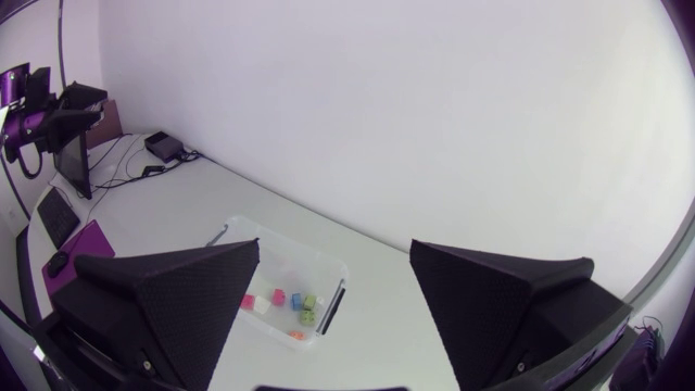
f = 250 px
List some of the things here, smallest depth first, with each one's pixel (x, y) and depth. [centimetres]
green cube: [306, 317]; 48.9 cm
pink cube: [248, 301]; 50.1 cm
pink cube: [278, 299]; 51.4 cm
white cube: [261, 305]; 51.8 cm
clear plastic bin: [286, 264]; 52.5 cm
black power adapter: [163, 146]; 89.8 cm

